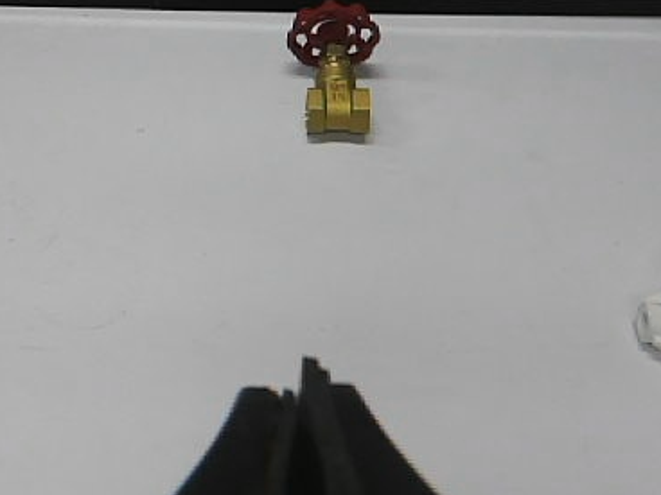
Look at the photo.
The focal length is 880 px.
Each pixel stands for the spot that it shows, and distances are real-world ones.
d(pixel (8, 316), pixel (584, 144))	31.3 centimetres
closer one (pixel (573, 458), pixel (584, 144))	pixel (573, 458)
pixel (502, 397) depth value	37.7 centimetres
nearest pick (pixel (187, 106), pixel (8, 316))	pixel (8, 316)
pixel (525, 470) depth value	35.5 centimetres
